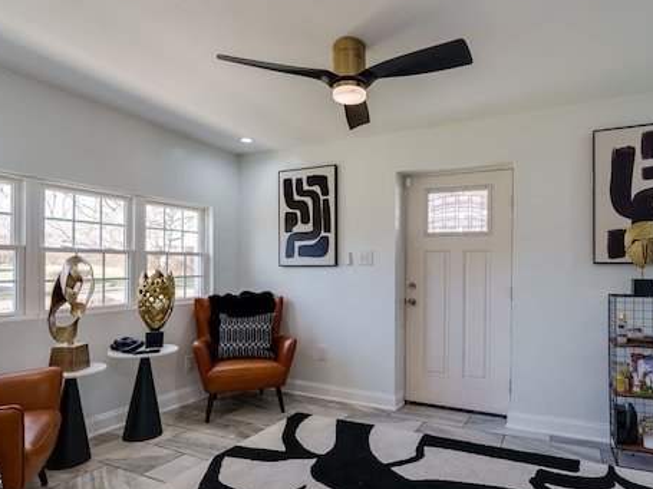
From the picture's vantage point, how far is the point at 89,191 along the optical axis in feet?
11.0

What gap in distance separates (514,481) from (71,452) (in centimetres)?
268

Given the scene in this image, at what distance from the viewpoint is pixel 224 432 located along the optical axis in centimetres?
315

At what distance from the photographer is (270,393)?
4.08m

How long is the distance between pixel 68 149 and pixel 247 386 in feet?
7.26

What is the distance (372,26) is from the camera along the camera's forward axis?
2.08 m

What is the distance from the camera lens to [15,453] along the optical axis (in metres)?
1.90

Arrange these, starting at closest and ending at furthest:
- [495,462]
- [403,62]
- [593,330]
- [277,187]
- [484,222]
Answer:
[403,62]
[495,462]
[593,330]
[484,222]
[277,187]

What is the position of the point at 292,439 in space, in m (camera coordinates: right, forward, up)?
(-0.23, 2.80, -1.35)

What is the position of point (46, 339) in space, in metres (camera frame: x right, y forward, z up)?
(-1.89, 2.98, -0.65)

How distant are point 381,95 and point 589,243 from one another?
187 cm

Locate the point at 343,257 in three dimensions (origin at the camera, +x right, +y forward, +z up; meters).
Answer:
(0.19, 3.95, -0.13)

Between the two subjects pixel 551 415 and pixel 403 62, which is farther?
pixel 551 415

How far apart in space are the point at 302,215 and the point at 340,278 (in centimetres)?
77

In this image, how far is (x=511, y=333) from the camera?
313cm

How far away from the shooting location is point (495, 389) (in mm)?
3335

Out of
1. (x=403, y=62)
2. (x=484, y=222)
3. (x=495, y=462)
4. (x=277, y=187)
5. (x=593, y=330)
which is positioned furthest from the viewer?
(x=277, y=187)

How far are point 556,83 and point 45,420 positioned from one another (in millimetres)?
3656

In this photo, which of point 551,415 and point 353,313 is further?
point 353,313

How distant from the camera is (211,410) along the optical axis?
355cm

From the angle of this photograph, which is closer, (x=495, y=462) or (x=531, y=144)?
(x=495, y=462)

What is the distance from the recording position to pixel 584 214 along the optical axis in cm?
285

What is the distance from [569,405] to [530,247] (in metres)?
1.23
